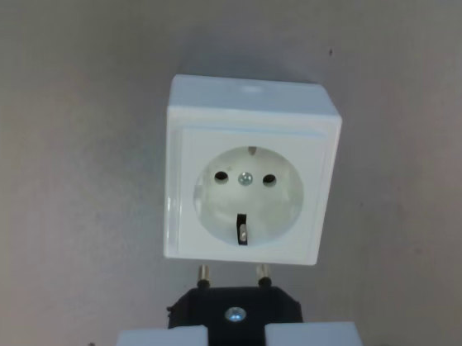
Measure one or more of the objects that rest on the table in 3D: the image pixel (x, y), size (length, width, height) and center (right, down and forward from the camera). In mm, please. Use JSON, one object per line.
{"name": "white electrical socket", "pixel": [250, 163], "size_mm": [60, 58, 53], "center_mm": [5, -4, 201]}

